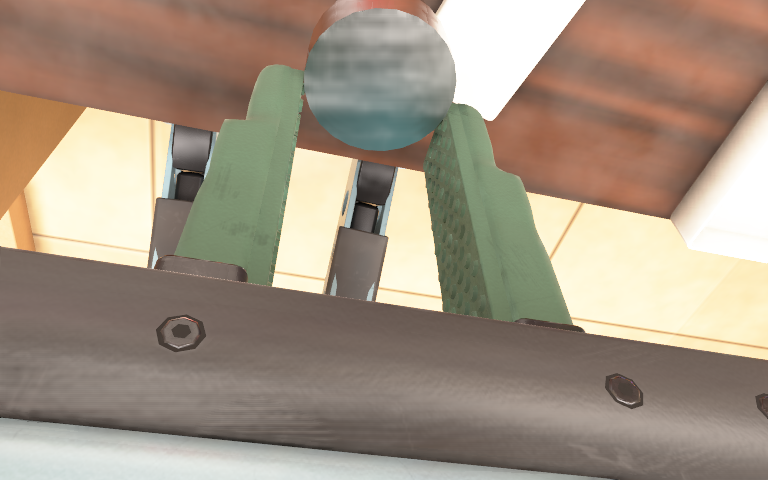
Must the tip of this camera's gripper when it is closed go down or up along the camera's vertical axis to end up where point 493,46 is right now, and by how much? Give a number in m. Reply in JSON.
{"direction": "up", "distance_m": 0.084}

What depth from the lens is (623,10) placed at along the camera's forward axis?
1.129 ft

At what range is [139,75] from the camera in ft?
1.196

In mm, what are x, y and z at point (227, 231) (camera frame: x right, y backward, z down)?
(-24, -90, -1)

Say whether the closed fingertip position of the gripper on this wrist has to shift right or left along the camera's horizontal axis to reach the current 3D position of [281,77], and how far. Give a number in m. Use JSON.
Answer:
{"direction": "left", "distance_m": 0.019}

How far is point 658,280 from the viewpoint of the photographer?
5.180 feet

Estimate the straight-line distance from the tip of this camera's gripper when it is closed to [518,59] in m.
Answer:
0.232

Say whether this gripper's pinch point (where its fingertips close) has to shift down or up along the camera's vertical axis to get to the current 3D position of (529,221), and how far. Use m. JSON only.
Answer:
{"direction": "down", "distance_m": 0.028}

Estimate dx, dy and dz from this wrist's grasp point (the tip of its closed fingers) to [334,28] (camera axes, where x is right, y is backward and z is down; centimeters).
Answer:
(-0.7, 2.2, -1.5)

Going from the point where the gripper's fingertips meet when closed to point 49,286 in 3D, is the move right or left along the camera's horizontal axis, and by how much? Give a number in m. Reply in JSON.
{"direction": "left", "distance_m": 0.030}

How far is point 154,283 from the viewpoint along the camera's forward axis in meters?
0.063

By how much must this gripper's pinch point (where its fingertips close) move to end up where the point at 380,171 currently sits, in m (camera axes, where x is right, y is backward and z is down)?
(0.000, -0.583, -0.056)

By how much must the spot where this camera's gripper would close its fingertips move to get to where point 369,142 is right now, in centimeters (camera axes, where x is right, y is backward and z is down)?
(0.1, 0.3, 0.6)

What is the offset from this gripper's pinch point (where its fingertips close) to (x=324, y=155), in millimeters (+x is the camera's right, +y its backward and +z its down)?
(-129, -1146, -159)

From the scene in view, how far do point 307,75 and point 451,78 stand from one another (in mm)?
34

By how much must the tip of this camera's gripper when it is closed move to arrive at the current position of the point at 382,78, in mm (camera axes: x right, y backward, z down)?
(4, 14, -7)

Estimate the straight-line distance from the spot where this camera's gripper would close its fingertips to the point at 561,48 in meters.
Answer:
0.254

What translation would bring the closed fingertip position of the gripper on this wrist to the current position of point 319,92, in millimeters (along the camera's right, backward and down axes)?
(-11, 12, -4)

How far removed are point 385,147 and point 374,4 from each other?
3.5 cm

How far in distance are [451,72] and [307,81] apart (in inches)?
1.33
